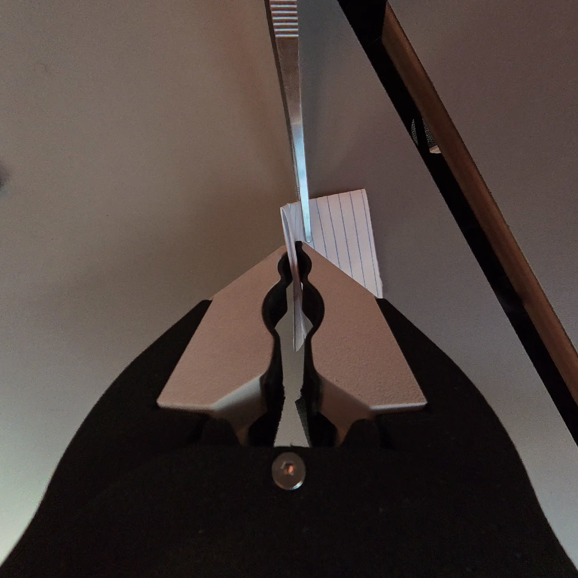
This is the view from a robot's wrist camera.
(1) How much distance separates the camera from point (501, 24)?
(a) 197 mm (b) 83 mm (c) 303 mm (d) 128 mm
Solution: d
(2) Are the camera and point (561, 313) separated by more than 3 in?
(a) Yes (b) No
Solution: a
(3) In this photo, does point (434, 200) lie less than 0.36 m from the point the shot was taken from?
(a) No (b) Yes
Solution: b
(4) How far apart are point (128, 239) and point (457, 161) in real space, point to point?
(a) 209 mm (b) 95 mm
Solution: a
